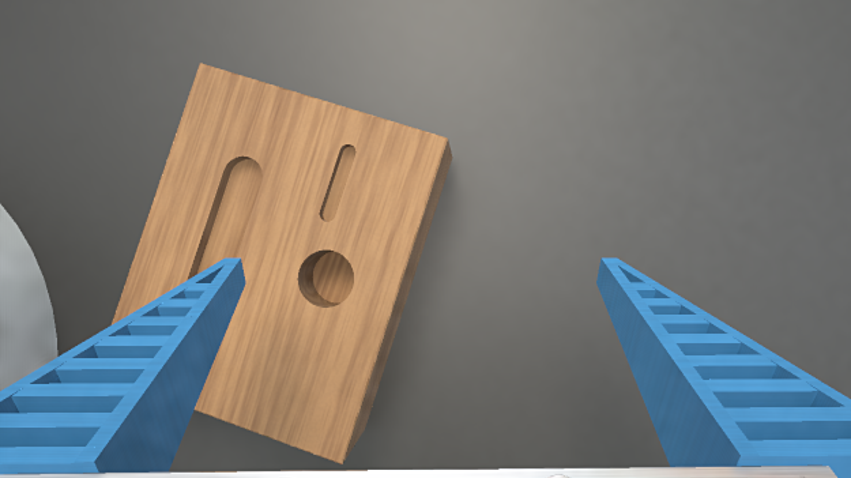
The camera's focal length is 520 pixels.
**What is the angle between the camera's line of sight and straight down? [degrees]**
6°

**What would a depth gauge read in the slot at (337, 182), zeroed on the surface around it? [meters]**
0.004m

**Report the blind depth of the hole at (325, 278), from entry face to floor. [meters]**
0.014m

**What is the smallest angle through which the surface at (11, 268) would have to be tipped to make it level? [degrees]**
80°

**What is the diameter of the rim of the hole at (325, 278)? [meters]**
0.017m

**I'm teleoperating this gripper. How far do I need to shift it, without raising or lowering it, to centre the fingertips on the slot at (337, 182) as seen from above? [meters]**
0.038m

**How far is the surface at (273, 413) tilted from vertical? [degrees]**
90°

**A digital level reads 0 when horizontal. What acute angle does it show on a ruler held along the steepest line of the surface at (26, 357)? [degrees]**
80°

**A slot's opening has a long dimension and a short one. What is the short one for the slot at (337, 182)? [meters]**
0.005m

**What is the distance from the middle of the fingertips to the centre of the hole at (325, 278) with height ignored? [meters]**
0.031m

